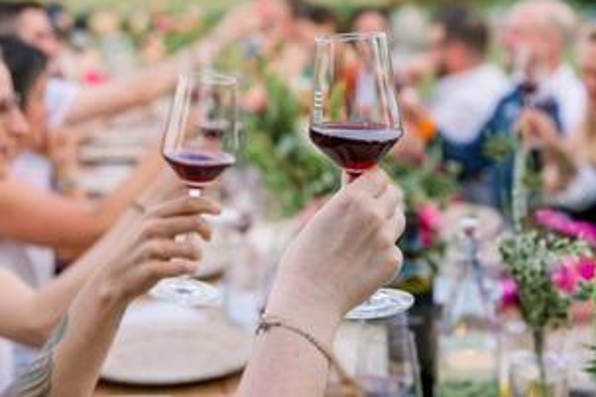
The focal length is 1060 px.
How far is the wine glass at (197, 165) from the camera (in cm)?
144.7
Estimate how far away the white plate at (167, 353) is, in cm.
202.7
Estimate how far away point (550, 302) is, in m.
1.62
